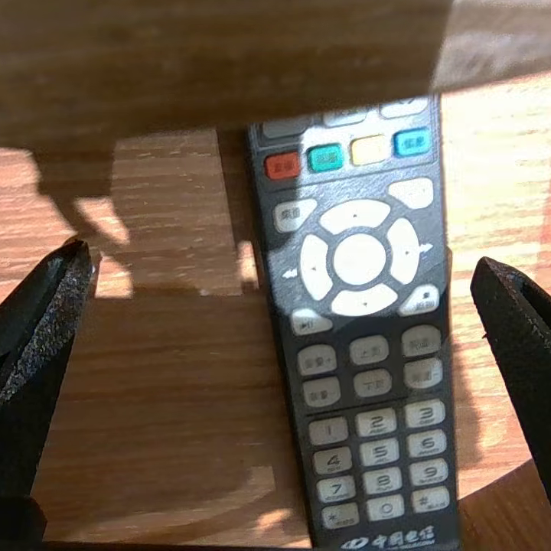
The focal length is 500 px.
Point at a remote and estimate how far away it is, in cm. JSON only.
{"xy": [354, 265], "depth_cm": 13.1}
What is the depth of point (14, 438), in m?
0.08
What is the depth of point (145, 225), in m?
0.14
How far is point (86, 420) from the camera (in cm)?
16.4
